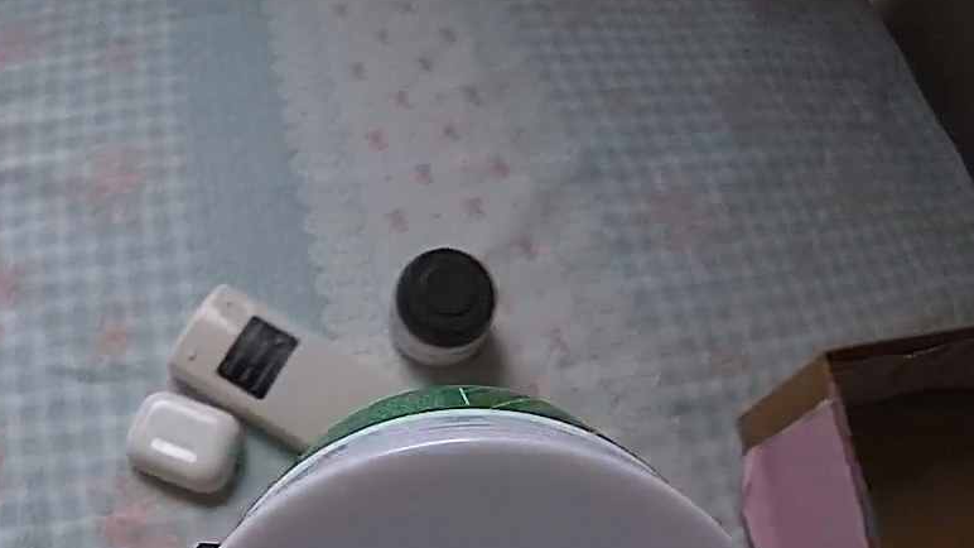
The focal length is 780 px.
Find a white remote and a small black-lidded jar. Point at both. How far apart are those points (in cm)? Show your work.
White remote: at (268, 365), depth ≈ 37.3 cm
Small black-lidded jar: at (445, 307), depth ≈ 37.5 cm
Gap in the image plane ≈ 9.1 cm
Depth gap = 37.5 − 37.3 = 0.2 cm
Straight-line distance = √(gap in the image plane² + depth gap²) = √(9.1² + 0.2²) = 9.1 cm
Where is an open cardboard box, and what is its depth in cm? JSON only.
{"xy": [936, 498], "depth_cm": 43.2}
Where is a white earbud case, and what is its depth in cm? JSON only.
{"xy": [182, 447], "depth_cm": 34.9}
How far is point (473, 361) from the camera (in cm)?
41.0
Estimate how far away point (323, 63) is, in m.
0.47
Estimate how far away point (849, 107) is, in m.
0.54
